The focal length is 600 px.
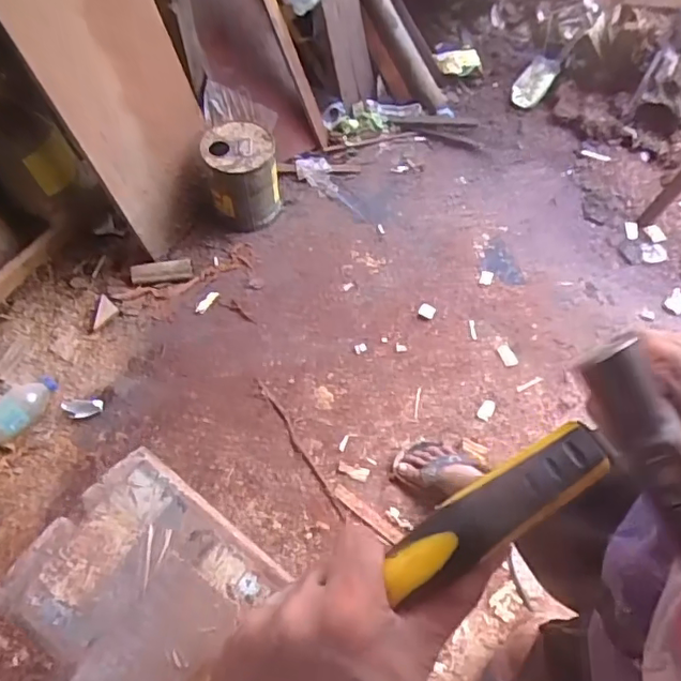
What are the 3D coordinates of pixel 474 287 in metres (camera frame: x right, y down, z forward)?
(0.324, -0.128, 1.436)

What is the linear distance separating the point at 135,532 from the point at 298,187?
1313 millimetres

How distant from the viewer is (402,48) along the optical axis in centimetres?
169.0

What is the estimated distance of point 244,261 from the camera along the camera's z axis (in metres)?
1.470

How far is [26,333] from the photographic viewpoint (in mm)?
1409

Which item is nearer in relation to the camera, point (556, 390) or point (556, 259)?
point (556, 390)

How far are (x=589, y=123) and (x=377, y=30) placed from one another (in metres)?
0.636

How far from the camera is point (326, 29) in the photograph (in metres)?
1.555

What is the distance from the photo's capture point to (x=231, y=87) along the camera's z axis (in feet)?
5.242

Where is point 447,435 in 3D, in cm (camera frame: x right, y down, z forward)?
(22.8, 20.3, 127.4)

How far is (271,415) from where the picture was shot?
1278 mm

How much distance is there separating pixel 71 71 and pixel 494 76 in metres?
1.235

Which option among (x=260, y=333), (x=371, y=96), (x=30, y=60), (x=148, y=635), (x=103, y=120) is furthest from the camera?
(x=371, y=96)

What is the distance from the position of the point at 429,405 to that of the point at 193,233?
0.748 metres

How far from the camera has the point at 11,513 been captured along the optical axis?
1210mm

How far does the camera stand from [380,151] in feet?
5.440

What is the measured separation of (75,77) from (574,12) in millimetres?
1386

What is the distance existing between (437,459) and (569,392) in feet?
1.158

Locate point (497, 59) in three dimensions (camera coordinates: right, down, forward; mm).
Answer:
(488, -874, 1853)

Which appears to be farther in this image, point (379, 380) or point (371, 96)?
point (371, 96)

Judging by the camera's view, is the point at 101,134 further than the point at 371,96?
No

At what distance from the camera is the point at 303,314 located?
1399mm

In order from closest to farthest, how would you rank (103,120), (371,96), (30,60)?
(30,60)
(103,120)
(371,96)
